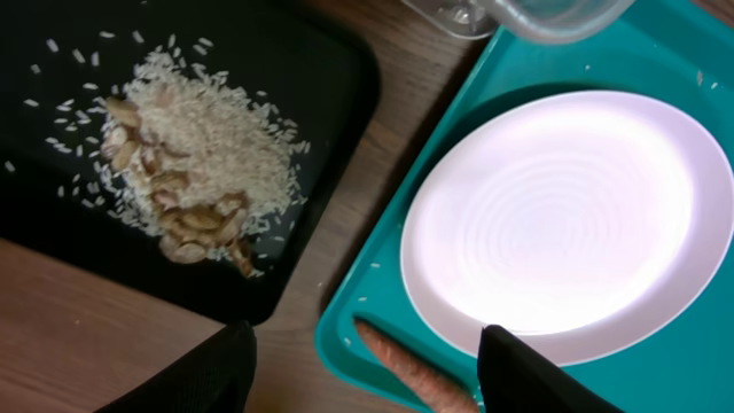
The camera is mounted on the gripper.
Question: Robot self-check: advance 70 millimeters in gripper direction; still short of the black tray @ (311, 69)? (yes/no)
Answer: yes

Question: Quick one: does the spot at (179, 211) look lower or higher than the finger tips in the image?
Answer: higher

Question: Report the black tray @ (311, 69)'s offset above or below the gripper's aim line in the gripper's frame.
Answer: 51 millimeters up

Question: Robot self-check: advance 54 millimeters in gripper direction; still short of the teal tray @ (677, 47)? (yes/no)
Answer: yes

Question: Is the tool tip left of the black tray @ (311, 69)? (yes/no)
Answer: no

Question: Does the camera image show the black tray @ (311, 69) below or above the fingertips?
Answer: above

